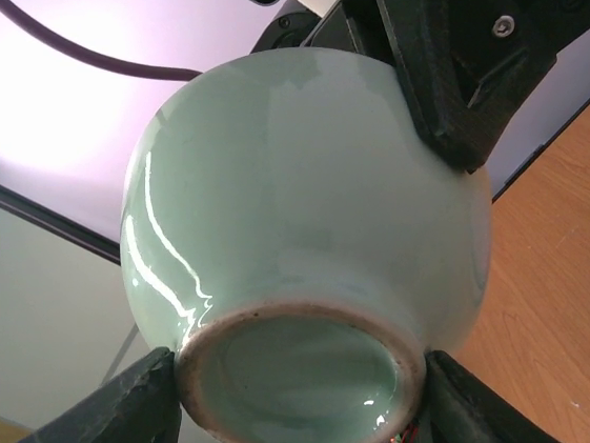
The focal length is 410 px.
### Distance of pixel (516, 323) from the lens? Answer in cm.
Looks like 51.5 centimeters.

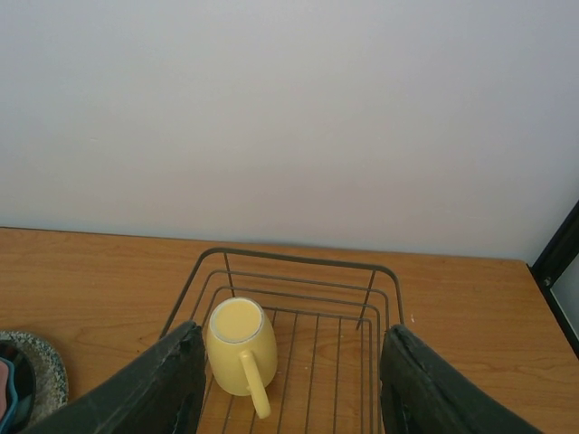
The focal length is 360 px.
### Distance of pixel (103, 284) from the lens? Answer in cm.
Looks like 56.2 centimeters.

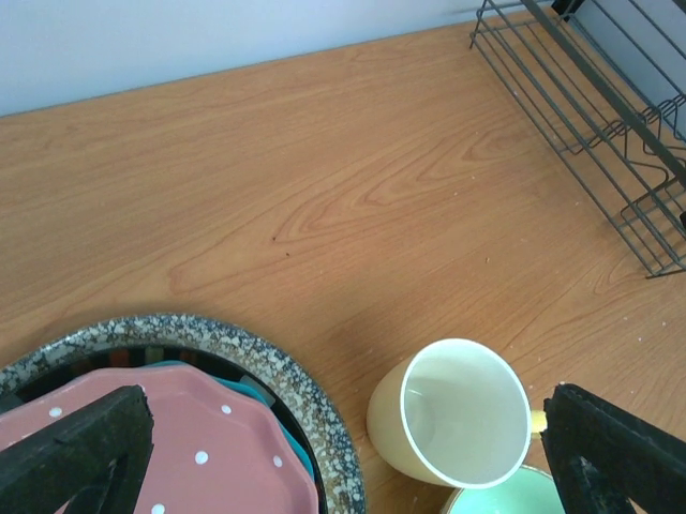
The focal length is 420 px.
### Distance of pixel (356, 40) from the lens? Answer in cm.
Looks like 51.4 centimeters.

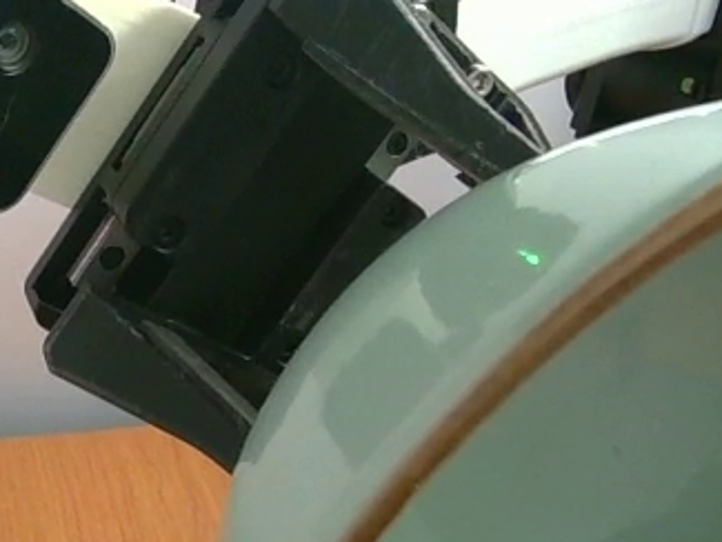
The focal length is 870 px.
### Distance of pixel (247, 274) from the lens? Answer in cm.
Looks like 19.0 centimeters.

